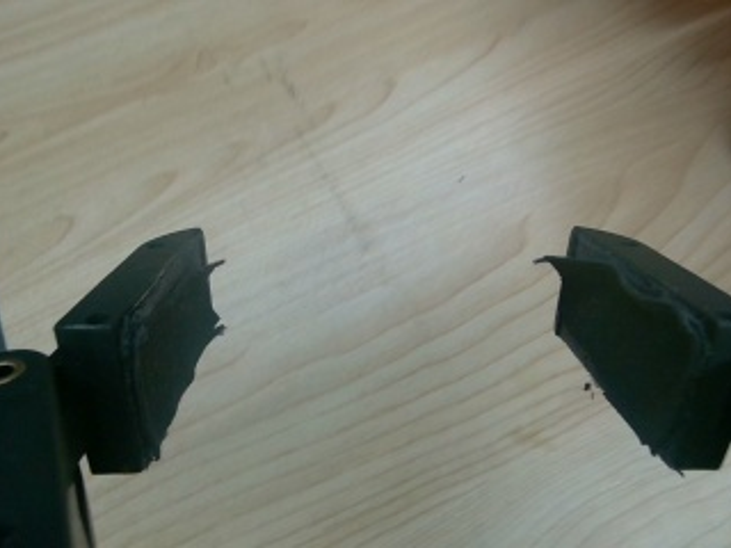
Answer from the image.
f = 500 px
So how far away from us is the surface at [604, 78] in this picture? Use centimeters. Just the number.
25.1
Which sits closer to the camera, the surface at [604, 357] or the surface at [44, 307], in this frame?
surface at [604, 357]
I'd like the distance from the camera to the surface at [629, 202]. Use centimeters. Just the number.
22.4
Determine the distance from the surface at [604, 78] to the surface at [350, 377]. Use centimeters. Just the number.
19.5
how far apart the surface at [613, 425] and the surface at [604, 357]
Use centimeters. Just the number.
11.5
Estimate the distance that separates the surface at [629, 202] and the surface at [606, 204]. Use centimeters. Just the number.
1.0
